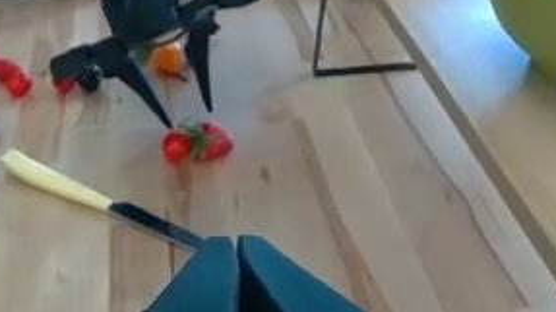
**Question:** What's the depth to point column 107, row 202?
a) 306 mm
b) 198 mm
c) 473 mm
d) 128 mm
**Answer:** c

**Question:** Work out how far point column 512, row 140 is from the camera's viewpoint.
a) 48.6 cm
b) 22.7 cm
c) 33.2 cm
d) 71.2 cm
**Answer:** c

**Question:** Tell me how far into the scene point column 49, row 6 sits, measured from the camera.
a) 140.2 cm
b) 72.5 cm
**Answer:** b

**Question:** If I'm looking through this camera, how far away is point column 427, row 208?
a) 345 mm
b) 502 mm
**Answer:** b

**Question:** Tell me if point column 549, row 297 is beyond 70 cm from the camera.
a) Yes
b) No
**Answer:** b

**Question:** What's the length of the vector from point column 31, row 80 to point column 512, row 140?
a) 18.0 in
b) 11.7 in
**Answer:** a

